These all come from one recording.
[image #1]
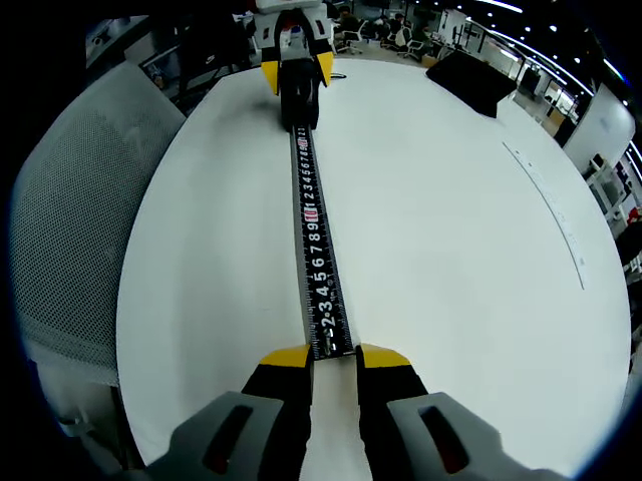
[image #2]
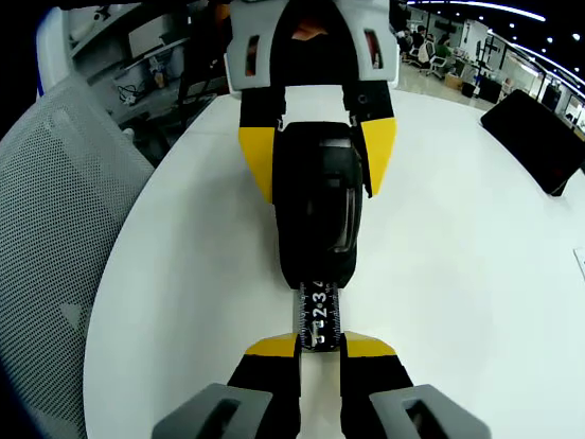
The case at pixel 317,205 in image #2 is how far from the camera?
roughly 103 millimeters
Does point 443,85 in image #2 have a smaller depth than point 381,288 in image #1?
no
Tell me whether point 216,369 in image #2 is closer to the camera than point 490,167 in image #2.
yes
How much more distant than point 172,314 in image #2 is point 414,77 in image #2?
roughly 2952 millimeters
